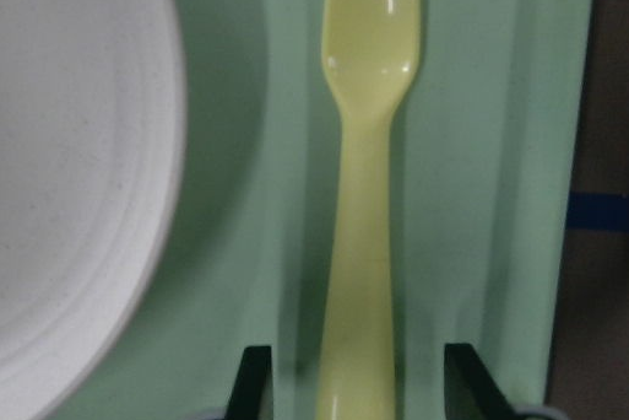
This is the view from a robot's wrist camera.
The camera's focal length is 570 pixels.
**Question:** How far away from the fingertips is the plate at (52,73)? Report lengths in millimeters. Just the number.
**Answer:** 120

